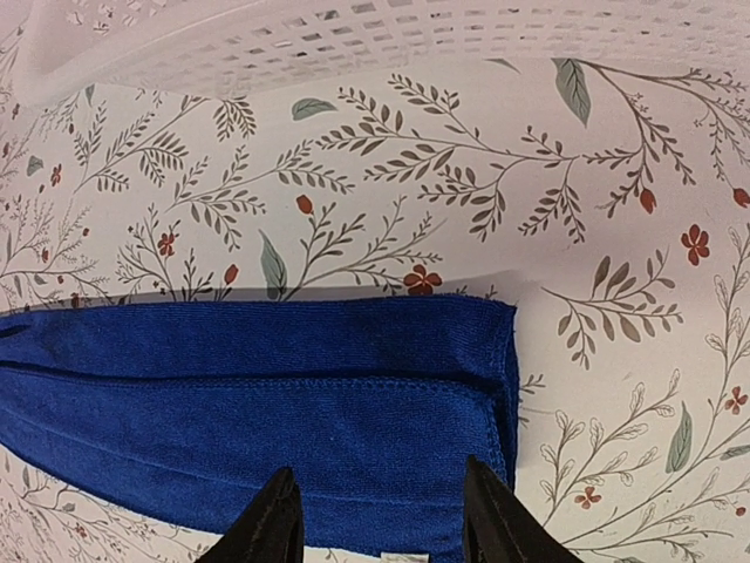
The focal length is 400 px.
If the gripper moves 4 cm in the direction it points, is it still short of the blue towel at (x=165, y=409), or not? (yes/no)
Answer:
Yes
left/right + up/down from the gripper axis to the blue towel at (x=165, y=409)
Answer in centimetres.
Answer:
Left by 11.6 cm, then down by 5.8 cm
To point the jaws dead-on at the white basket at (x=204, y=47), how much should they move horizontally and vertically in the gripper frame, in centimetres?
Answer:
Left by 5.7 cm, then up by 11.0 cm
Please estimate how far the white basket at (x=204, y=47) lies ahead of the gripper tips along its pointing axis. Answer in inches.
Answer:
2.6 in
